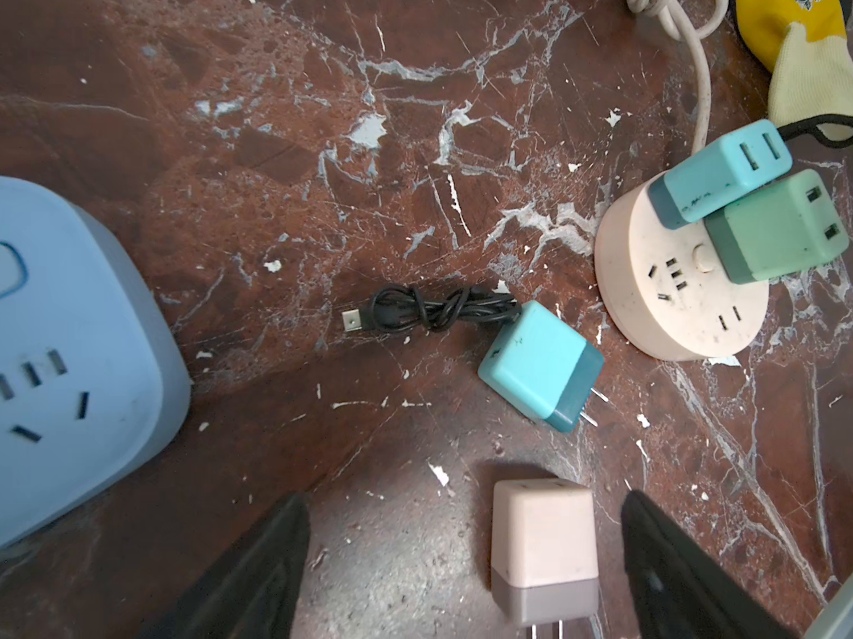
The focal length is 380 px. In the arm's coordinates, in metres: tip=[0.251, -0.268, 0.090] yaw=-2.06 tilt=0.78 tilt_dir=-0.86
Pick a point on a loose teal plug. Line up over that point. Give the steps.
Loose teal plug: at (540, 364)
Where the gripper would land: (403, 462)
Error right in the picture ≈ 0.054 m
Error up in the picture ≈ 0.039 m
Picture right, in the arm's axes = (cos(yaw), sin(yaw)) = (cos(-2.06), sin(-2.06)) = (-0.470, -0.883)
Picture up, in the arm's axes = (-sin(yaw), cos(yaw)) = (0.883, -0.470)
Move = error right × picture right + error up × picture up = 0.054 × (-0.470, -0.883) + 0.039 × (0.883, -0.470) = (0.009, -0.066) m
Target = tip + move = (0.251, -0.268) + (0.009, -0.066) = (0.260, -0.334) m
Length of the move = √(0.009² + (-0.066)²) = 0.067 m
Lined up to begin with (within 0.02 m)? 0.067 ≥ 0.02, so no
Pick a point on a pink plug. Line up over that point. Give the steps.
Pink plug: at (543, 540)
Where the gripper would land: (403, 462)
Error right in the picture ≈ 0.053 m
Error up in the picture ≈ -0.027 m
Picture right, in the arm's axes = (cos(yaw), sin(yaw)) = (cos(-2.06), sin(-2.06)) = (-0.470, -0.883)
Picture up, in the arm's axes = (-sin(yaw), cos(yaw)) = (0.883, -0.470)
Move = error right × picture right + error up × picture up = 0.053 × (-0.470, -0.883) + (-0.027) × (0.883, -0.470) = (-0.049, -0.034) m
Target = tip + move = (0.251, -0.268) + (-0.049, -0.034) = (0.202, -0.302) m
Length of the move = √((-0.049)² + (-0.034)²) = 0.060 m
Lined up to begin with (within 0.02 m)? 0.060 ≥ 0.02, so no
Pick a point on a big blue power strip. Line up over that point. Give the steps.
Big blue power strip: at (28, 370)
Where the gripper would land: (403, 462)
Error right in the picture ≈ -0.117 m
Error up in the picture ≈ 0.034 m
Picture right, in the arm's axes = (cos(yaw), sin(yaw)) = (cos(-2.06), sin(-2.06)) = (-0.470, -0.883)
Picture up, in the arm's axes = (-sin(yaw), cos(yaw)) = (0.883, -0.470)
Move = error right × picture right + error up × picture up = -0.117 × (-0.470, -0.883) + 0.034 × (0.883, -0.470) = (0.085, 0.087) m
Target = tip + move = (0.251, -0.268) + (0.085, 0.087) = (0.336, -0.181) m
Length of the move = √(0.085² + 0.087²) = 0.122 m
Lined up to begin with (within 0.02 m)? 0.122 ≥ 0.02, so no
